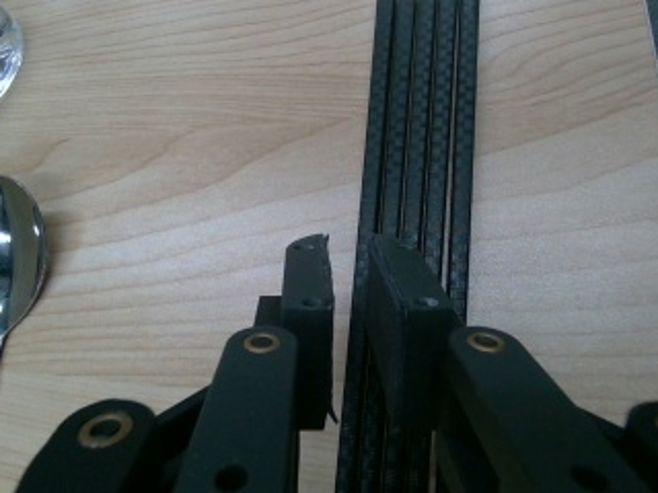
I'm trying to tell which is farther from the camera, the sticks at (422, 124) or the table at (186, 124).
table
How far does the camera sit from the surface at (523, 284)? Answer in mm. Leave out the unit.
117
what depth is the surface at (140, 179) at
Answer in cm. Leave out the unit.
15.4
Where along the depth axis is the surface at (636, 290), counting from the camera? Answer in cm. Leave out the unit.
11.2
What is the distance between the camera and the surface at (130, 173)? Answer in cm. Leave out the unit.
15.5
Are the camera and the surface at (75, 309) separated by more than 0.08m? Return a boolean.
True
